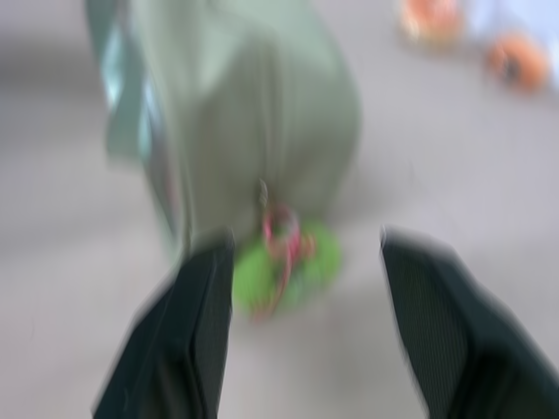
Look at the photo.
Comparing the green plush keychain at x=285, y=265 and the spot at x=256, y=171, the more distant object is the green plush keychain at x=285, y=265.
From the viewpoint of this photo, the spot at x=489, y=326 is 6 centimetres away.
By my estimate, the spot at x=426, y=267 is 8 centimetres from the camera.
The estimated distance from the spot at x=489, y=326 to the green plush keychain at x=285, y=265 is 13 centimetres.
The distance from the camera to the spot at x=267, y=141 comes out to 15 centimetres.
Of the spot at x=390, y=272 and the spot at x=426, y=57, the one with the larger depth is the spot at x=426, y=57.
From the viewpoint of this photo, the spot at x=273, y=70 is 14 centimetres away.
